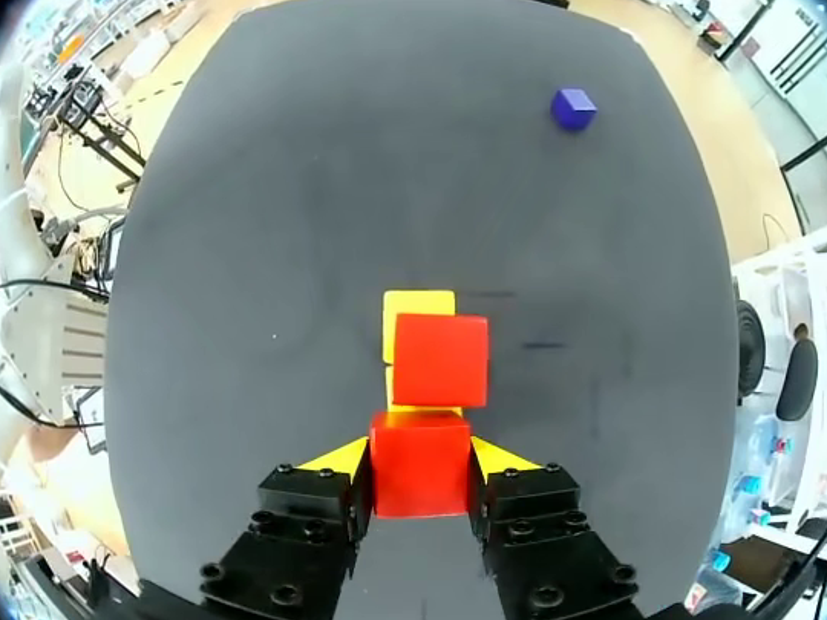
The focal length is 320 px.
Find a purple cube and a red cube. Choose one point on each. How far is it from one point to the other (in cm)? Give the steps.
Purple cube: at (572, 109), depth ~ 22.9 cm
Red cube: at (440, 349), depth ~ 10.4 cm
Difference across the image ~ 24.2 cm
Depth difference = 22.9 - 10.4 = 12.5 cm
Straight-line distance = sqrt(difference across the image**2 + depth difference**2) = sqrt(24.2**2 + 12.5**2) = 27.2 cm
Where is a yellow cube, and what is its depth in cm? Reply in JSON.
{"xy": [398, 300], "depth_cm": 13.3}
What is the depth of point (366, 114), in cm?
24.5
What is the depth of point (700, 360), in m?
0.229
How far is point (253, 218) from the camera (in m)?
0.228
